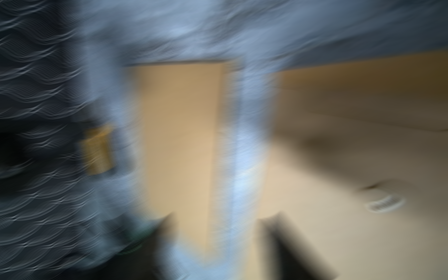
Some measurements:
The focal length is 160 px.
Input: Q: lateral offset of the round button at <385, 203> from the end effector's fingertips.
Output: Right by 0.110 m
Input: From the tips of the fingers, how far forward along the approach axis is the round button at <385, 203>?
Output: Approx. 0.012 m
